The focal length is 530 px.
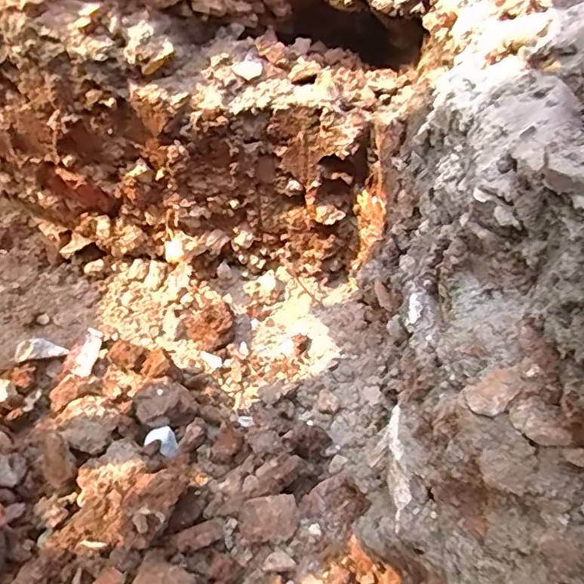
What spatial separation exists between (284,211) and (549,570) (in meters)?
0.58

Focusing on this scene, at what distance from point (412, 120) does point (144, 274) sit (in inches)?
18.70

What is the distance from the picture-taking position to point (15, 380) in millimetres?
689

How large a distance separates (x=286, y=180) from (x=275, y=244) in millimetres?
106

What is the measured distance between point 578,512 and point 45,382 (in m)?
0.68

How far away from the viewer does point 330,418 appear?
2.161 ft

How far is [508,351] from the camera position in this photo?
302mm

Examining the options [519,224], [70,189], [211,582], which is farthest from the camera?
[70,189]

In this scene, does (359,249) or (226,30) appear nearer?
(226,30)

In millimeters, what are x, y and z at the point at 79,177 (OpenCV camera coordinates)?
(-300, -162, 742)

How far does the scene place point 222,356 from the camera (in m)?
0.74

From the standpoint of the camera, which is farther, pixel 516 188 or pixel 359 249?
pixel 359 249

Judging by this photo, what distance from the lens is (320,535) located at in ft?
1.74

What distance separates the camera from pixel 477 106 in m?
0.37

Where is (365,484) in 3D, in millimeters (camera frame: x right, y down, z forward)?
(73, 190, 519)

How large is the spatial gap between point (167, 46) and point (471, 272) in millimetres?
491

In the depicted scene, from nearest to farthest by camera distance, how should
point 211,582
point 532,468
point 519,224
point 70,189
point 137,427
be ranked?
point 532,468 → point 519,224 → point 211,582 → point 137,427 → point 70,189

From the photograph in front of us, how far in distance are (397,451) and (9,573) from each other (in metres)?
0.40

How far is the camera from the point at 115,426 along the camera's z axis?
0.64m

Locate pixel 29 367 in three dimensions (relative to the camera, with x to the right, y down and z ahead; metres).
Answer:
(-0.356, 0.103, 0.712)

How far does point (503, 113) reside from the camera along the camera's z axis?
13.38 inches

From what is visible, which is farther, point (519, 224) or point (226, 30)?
point (226, 30)

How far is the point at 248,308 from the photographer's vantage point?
81.2 cm
